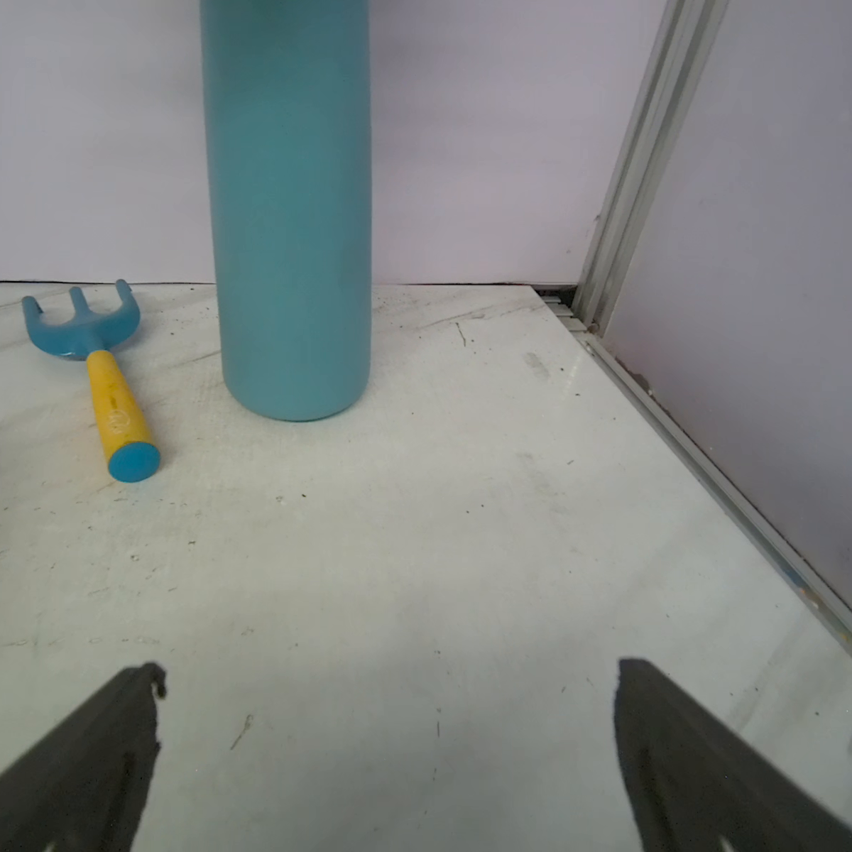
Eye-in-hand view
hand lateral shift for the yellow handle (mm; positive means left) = 132
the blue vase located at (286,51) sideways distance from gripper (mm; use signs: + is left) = 41
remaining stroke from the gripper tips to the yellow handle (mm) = 151
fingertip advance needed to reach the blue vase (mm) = 177
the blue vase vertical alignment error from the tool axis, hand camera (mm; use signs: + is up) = 126
